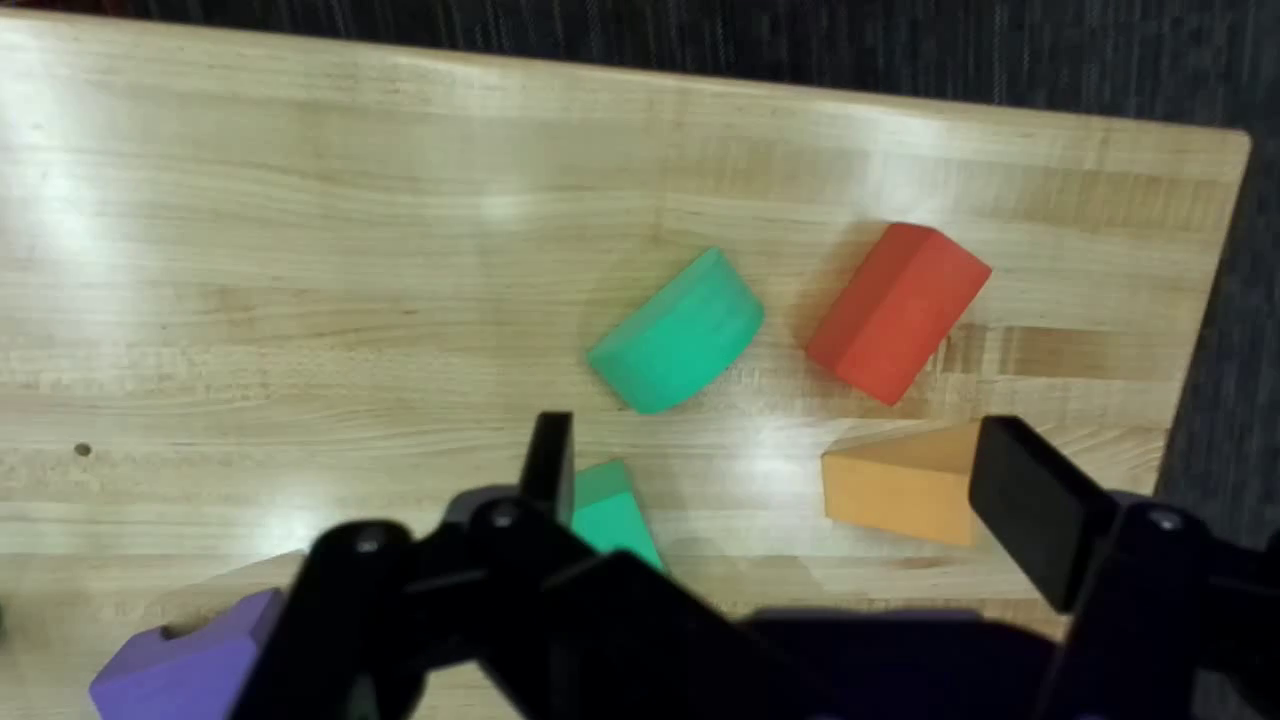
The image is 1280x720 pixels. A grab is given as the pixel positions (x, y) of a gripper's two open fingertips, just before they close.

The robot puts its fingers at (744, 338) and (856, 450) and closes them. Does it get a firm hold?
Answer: No

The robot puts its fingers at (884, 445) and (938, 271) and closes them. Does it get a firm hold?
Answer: No

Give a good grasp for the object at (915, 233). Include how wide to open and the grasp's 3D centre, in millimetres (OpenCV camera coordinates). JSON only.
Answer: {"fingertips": [[831, 238], [932, 371]], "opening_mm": 88, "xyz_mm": [117, -26, 352]}

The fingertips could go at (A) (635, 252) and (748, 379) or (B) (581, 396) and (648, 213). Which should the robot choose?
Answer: A

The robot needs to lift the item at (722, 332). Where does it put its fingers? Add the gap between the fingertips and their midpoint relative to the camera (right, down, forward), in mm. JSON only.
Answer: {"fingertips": [[631, 273], [716, 389]], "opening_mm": 70, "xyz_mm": [16, -13, 341]}

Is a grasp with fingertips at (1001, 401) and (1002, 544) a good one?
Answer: No

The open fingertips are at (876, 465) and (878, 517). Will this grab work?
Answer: No

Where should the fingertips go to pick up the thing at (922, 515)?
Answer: [[910, 435], [915, 540]]

